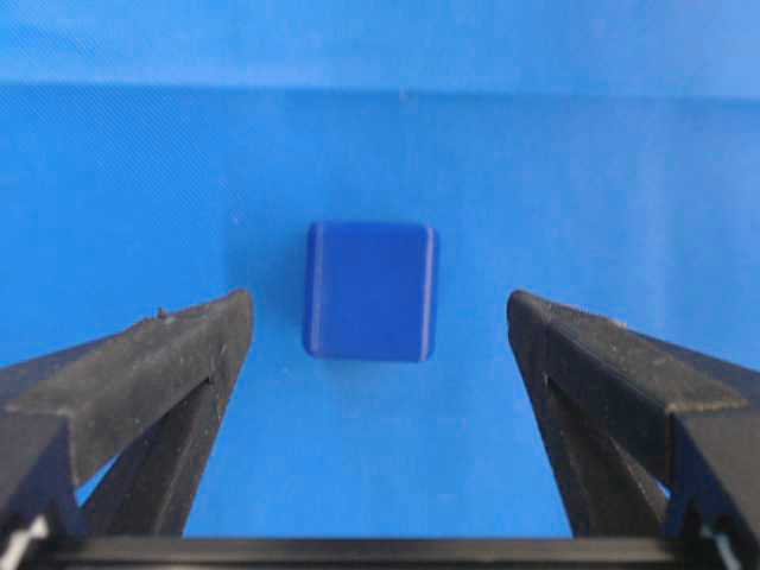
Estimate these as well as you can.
I need the width of the blue block. Answer in cm. Around 3.7 centimetres across.
How far off is the blue block from whoever took this picture (cm)? The depth is 22.1 centimetres.
